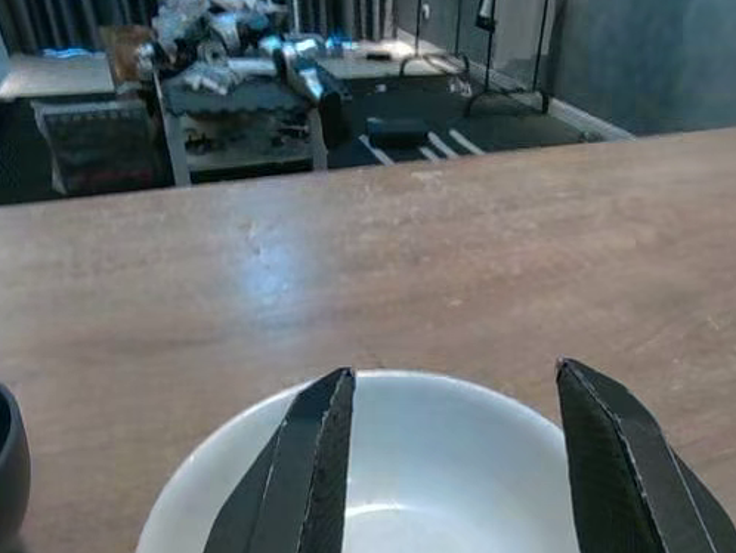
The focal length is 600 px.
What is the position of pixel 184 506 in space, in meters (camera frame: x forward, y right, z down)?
(0.191, -0.058, 0.073)

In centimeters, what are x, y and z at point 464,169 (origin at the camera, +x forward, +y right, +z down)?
(60.1, 9.6, -10.6)

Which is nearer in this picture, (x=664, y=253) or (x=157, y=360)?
(x=157, y=360)

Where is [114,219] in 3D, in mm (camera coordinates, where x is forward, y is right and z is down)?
(491, -200, -44)

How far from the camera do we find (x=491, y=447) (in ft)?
0.732

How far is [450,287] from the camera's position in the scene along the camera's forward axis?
40.6 cm

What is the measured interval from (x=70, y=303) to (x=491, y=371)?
26.0 cm

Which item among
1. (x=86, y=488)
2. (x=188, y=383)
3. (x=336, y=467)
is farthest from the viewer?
(x=188, y=383)

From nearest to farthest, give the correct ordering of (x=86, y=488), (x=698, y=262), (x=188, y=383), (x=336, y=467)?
(x=336, y=467), (x=86, y=488), (x=188, y=383), (x=698, y=262)

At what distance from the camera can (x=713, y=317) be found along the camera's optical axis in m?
0.377

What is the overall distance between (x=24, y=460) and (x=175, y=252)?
252mm

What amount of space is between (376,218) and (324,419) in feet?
1.371

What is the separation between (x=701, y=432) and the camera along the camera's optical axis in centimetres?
28.5

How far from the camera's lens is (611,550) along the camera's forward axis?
0.248 feet

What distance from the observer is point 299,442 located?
8.1 cm

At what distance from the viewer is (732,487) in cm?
25.6

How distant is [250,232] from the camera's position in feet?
1.554

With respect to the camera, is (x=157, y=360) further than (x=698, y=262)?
No

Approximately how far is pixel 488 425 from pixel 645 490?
6.24 inches

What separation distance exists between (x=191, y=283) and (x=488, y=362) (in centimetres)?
20.2

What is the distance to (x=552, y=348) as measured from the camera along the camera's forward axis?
346 mm

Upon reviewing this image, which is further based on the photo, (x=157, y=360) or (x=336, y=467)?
(x=157, y=360)

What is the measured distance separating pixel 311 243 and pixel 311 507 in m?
0.393
